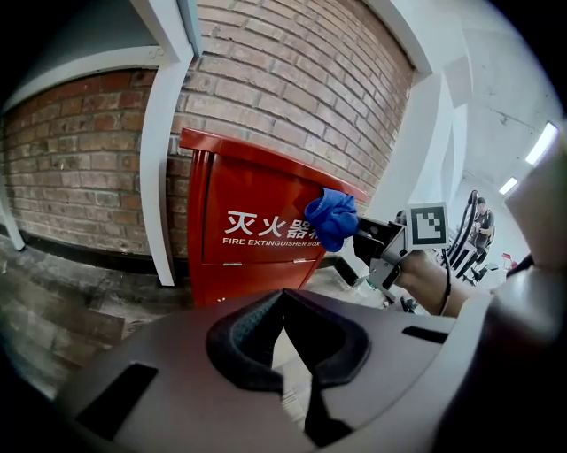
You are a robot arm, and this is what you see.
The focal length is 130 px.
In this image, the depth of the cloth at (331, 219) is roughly 23.3 centimetres.
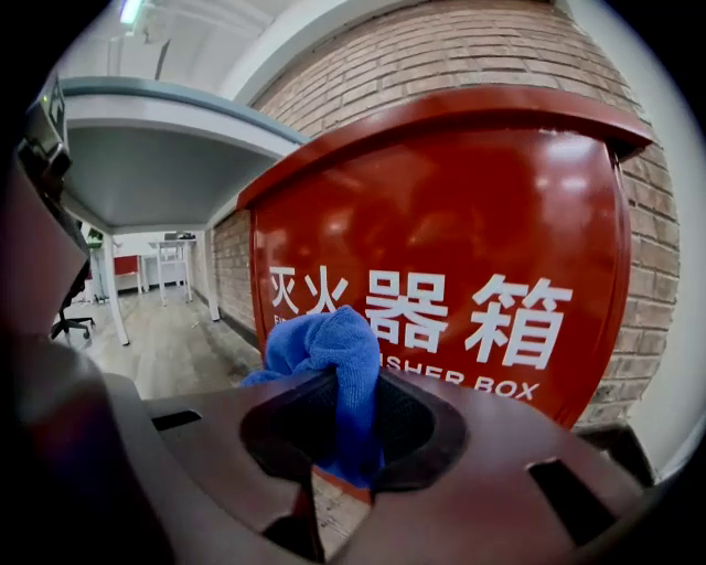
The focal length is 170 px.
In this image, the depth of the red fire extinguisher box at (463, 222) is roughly 6.5 centimetres.
